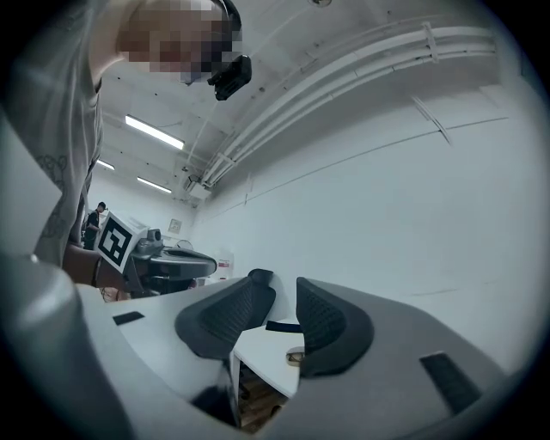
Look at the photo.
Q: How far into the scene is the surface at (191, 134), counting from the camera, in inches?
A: approximately 87.6 inches
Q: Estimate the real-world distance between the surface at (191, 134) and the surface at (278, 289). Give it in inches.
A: approximately 129.2 inches
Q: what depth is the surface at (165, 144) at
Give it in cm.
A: approximately 232.2 centimetres
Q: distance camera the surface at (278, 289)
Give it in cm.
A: approximately 112.3 centimetres
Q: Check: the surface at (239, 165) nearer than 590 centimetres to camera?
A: yes
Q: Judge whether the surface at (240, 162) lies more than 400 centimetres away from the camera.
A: no
